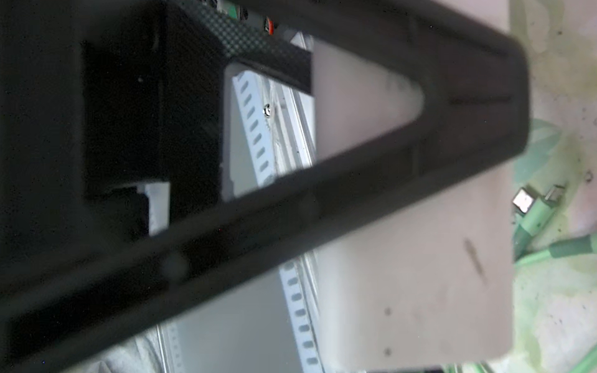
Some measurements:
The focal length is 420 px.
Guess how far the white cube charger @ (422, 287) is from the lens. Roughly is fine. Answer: ~3 in
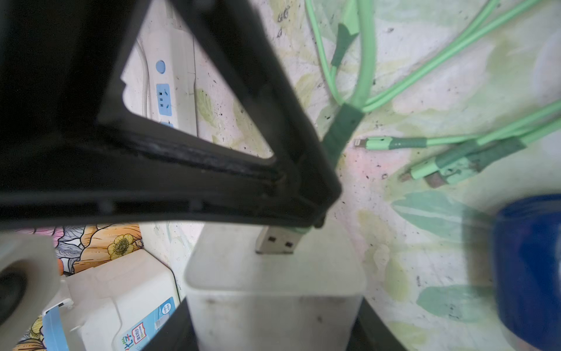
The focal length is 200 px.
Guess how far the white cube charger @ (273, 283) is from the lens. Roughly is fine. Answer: ~2 in
